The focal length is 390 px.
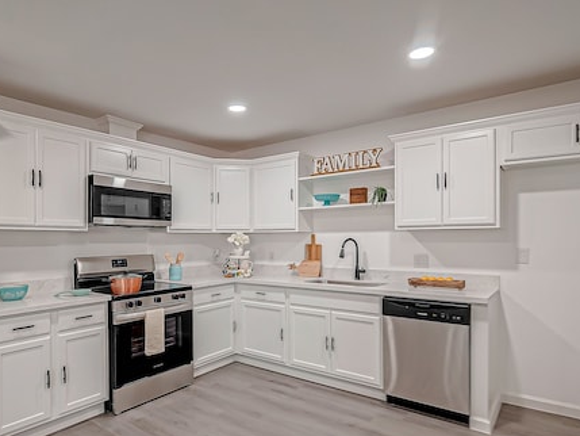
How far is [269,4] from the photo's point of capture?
210cm

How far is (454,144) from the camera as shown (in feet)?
11.3

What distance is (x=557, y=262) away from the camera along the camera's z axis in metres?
3.30

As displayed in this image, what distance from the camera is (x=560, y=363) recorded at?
3.24 m

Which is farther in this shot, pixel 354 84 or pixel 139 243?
pixel 139 243

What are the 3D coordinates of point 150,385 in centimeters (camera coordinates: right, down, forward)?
(-122, 146, 323)

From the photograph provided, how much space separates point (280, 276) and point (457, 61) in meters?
2.84

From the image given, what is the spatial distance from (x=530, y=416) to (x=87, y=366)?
3.56 m

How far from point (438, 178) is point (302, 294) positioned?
1.64 meters

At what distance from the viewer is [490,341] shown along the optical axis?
2956 mm

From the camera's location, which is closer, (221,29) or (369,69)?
(221,29)

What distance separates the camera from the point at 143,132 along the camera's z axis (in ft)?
14.1

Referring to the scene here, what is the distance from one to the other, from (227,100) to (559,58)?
2449mm

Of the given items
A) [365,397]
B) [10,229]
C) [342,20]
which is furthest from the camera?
[365,397]

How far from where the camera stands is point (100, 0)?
200 cm

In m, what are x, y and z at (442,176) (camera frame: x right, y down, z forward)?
(1.29, -0.34, 3.47)

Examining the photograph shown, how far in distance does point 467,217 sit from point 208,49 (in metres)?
2.39

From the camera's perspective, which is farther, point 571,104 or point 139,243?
point 139,243

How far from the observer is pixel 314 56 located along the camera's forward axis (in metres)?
2.69

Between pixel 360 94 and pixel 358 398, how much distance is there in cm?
265

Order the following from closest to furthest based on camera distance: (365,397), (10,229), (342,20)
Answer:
(342,20) < (10,229) < (365,397)

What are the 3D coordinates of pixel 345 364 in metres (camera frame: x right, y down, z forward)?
(0.50, 1.36, 3.55)

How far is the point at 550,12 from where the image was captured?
7.55 feet
